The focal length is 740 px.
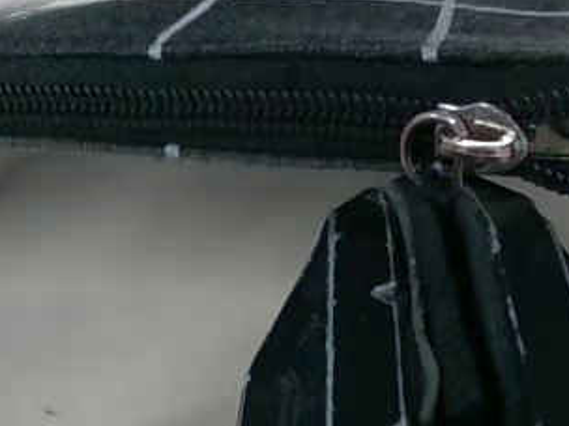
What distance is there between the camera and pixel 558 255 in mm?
70

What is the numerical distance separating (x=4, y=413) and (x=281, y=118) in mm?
106

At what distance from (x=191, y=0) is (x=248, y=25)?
1.7 cm

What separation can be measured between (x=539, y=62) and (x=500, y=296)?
37mm

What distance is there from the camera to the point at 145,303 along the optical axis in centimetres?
17.4

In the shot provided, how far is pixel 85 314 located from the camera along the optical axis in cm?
17.6

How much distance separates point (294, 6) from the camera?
113 millimetres

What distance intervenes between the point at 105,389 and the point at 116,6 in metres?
0.09

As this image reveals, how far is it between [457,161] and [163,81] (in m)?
0.04

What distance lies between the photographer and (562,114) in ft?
0.29

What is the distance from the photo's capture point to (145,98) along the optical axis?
0.10 m

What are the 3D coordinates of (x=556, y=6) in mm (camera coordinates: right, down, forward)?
(43, -33, 111)

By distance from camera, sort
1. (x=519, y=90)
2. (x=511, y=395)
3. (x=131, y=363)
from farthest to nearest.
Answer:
(x=131, y=363) > (x=519, y=90) > (x=511, y=395)

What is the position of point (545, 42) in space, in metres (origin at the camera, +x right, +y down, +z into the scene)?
(0.035, -0.023, 0.094)

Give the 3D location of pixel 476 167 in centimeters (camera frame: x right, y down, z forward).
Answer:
(2.4, -0.6, 8.9)

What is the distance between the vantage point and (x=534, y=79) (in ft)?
0.29

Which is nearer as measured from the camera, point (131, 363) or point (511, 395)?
point (511, 395)

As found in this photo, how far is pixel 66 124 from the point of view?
108mm

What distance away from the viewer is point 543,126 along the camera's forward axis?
93mm

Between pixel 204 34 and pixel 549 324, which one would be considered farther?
pixel 204 34

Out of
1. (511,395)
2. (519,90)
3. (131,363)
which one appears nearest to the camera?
(511,395)

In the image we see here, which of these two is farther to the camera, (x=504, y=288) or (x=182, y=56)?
(x=182, y=56)

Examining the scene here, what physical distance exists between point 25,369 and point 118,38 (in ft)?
0.31
